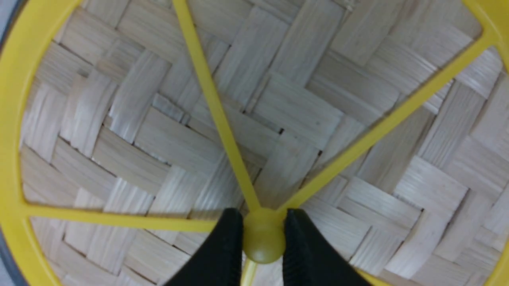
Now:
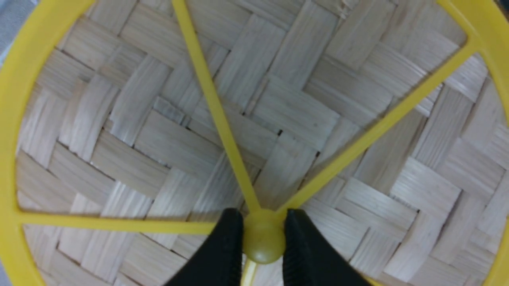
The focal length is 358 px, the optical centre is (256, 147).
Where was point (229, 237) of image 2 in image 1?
on the gripper
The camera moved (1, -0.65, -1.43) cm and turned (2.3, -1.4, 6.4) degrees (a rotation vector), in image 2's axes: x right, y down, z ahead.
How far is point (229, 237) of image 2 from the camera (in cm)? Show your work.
Match in image 1: it moves with the camera, so can't triangulate
Depth ~ 9.6 cm
